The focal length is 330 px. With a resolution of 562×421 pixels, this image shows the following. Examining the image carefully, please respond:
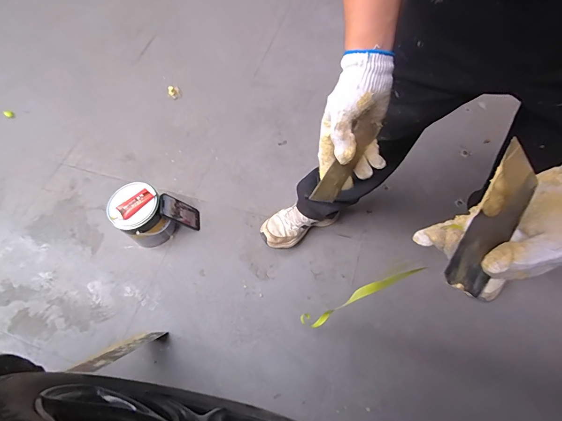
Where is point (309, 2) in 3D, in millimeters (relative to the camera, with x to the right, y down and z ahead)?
(128, -949, 1510)

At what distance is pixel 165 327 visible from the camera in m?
0.95

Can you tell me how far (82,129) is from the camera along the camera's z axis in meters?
1.31

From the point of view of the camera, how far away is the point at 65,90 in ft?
4.48

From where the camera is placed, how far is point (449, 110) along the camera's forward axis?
609mm

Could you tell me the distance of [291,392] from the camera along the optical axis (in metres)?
0.87

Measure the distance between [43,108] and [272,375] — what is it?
136.0 cm

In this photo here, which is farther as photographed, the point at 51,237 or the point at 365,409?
the point at 51,237

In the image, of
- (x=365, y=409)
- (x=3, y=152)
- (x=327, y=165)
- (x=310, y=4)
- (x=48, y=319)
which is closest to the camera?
(x=327, y=165)

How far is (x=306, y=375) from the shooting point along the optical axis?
88.6 centimetres

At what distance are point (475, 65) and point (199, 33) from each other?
53.89 inches

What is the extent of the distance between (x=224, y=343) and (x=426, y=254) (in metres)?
0.64

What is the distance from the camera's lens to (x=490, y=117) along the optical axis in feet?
3.78

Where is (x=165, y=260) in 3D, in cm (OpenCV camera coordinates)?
(-36.8, 16.0, 105.8)

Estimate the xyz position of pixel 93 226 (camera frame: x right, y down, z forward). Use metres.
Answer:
(-0.635, 0.053, 1.124)

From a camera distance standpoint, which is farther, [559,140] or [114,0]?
[114,0]

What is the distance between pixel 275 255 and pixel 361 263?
263mm

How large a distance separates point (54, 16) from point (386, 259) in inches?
70.12

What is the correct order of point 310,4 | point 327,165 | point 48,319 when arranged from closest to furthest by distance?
1. point 327,165
2. point 48,319
3. point 310,4

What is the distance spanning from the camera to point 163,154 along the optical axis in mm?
1236

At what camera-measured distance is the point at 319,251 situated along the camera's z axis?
3.385ft

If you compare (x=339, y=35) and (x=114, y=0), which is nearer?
(x=339, y=35)

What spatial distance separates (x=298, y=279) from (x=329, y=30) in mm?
1074
